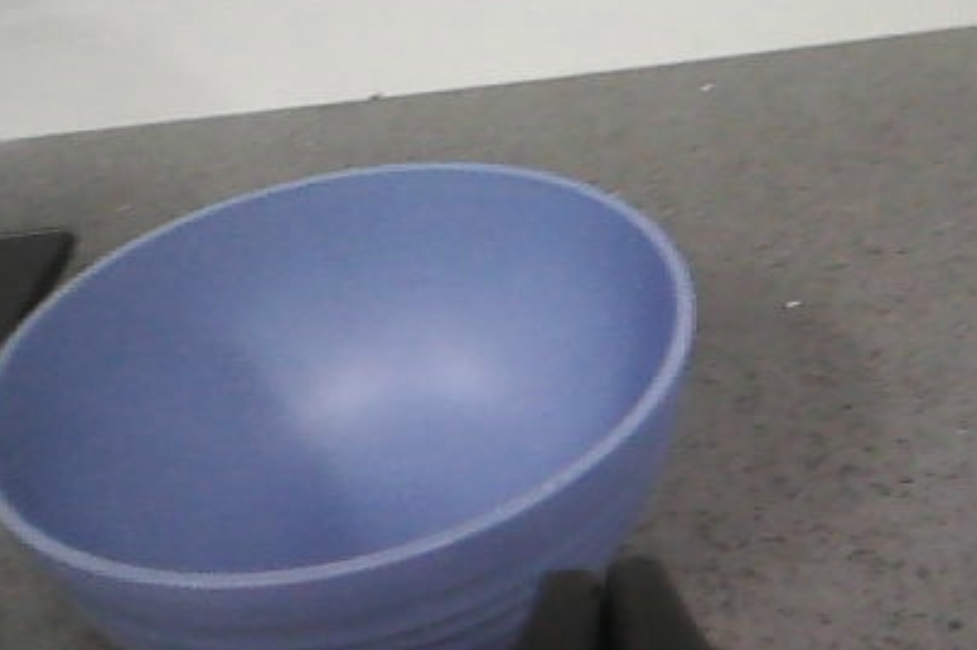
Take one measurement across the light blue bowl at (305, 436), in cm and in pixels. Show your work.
Real size ≈ 14.8 cm
Edge pixels: (97, 627), (607, 196)
Apparent size = √((607 - 97)² + (627 - 196)²) = 668 px
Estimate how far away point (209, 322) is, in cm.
30.7
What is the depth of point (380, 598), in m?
0.196
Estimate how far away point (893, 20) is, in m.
0.566
